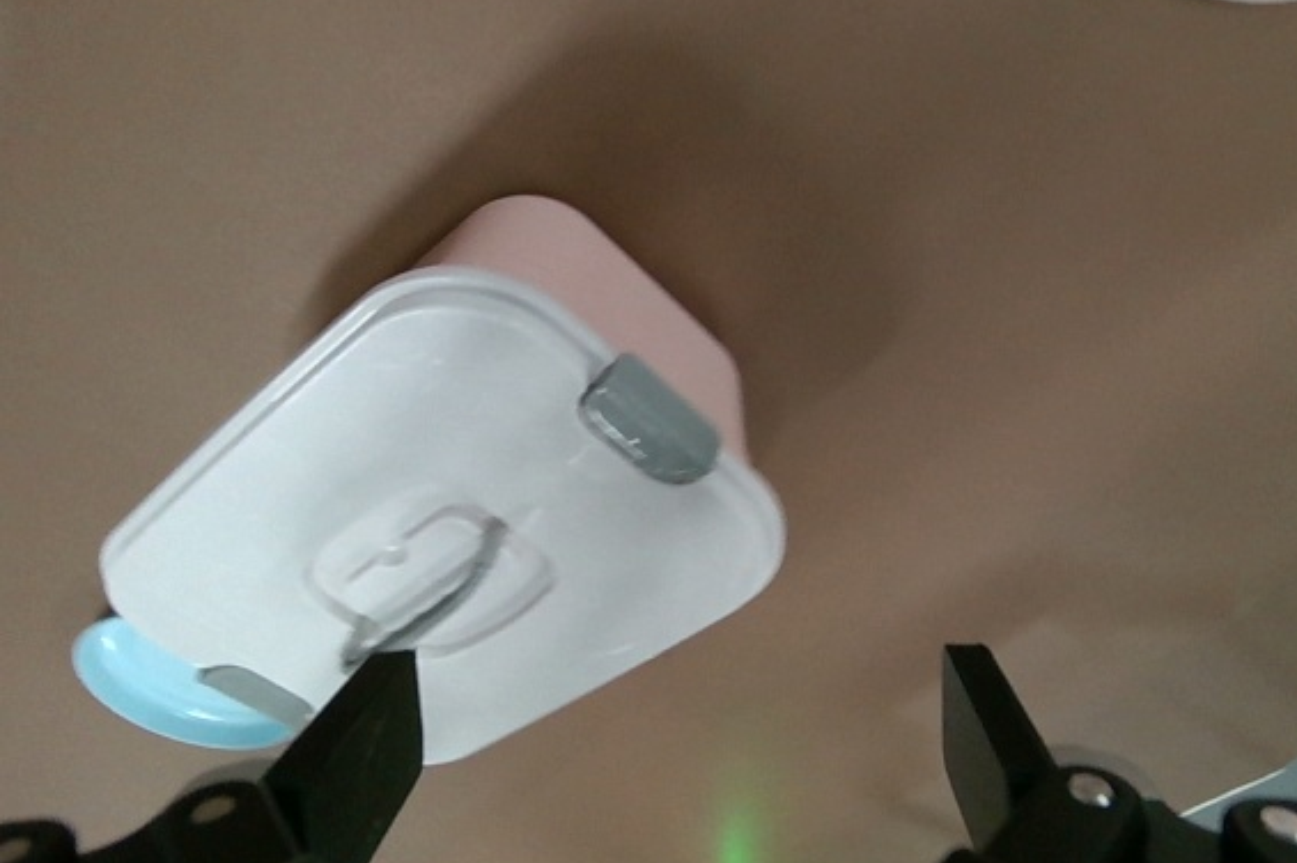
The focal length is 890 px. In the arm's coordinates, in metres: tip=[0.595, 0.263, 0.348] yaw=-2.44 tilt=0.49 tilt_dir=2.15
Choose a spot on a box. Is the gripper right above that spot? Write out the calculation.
Box: at (460, 522)
Spot straight below the gripper: (753, 72)
Error right in the picture ~ -0.132 m
Error up in the picture ~ -0.164 m
Picture right, in the arm's axes = (cos(yaw), sin(yaw)) = (cos(-2.44), sin(-2.44)) = (-0.764, -0.645)
Picture up, in the arm's axes = (-sin(yaw), cos(yaw)) = (0.645, -0.764)
Move = error right * picture right + error up * picture up = -0.132 * (-0.764, -0.645) + (-0.164) * (0.645, -0.764) = (-0.005, 0.210) m
Target = tip + move = (0.595, 0.263) + (-0.005, 0.210) = (0.590, 0.473) m
Length of the move = sqrt((-0.005)**2 + 0.210**2) = 0.210 m
Lined up (within 0.02 m)? 0.210 >= 0.02, so no
